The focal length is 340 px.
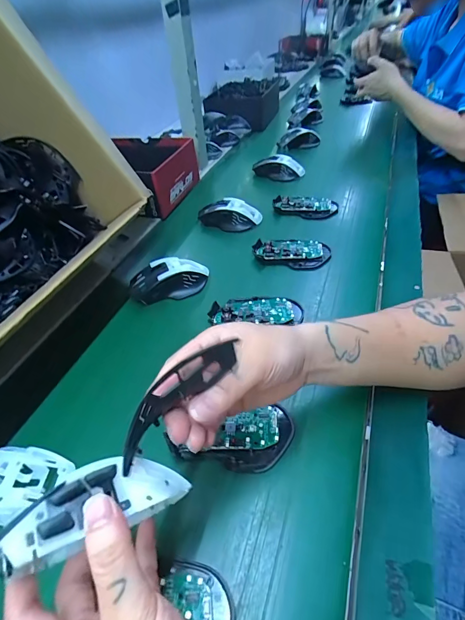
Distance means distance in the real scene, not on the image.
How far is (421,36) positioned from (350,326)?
1222 mm

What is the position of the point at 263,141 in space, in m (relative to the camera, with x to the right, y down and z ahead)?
(0.094, -0.518, 1.044)

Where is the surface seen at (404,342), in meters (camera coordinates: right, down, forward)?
(0.152, 0.029, 0.301)

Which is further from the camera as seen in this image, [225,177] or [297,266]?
[225,177]

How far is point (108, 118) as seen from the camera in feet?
3.498

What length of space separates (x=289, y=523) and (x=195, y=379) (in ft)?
0.505

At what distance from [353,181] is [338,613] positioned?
1169 millimetres

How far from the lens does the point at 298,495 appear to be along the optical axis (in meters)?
0.287

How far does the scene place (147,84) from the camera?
2.940ft

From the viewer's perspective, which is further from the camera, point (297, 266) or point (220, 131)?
point (220, 131)

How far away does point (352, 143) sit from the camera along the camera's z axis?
3.379ft

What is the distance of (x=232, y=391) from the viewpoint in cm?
22.5

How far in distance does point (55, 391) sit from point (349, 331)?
1.191ft

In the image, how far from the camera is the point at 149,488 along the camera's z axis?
0.204 meters

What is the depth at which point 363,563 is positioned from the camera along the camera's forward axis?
0.819ft

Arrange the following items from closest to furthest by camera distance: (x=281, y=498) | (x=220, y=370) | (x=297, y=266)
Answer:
(x=220, y=370), (x=281, y=498), (x=297, y=266)

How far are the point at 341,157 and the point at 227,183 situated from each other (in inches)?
16.54

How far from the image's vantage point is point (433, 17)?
924 millimetres

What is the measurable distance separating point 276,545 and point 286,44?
6.592 ft

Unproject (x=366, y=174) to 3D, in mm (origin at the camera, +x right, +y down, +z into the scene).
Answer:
(446, -449, 1130)

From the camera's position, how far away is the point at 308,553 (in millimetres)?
256

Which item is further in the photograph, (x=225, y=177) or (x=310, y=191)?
(x=310, y=191)

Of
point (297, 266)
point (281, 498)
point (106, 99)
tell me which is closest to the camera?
point (281, 498)
